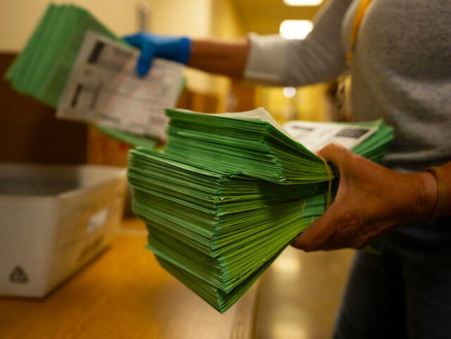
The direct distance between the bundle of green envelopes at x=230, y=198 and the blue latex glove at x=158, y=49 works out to 0.413 m.
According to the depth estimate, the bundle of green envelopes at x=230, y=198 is 0.472 m from the camera.
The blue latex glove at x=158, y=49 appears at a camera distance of 0.812 m.
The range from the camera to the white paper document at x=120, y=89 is 0.804 m.
